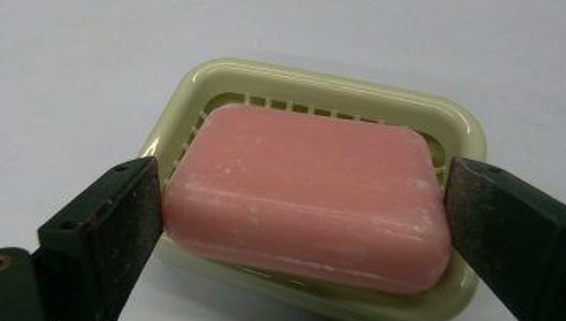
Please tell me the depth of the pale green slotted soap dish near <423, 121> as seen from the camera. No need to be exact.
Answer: 14 centimetres from the camera.
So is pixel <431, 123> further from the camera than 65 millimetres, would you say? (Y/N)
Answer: Y.
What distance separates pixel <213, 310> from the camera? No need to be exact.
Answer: Estimated at 13 centimetres.
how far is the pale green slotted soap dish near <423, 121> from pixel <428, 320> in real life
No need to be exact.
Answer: Straight line: 7 centimetres.
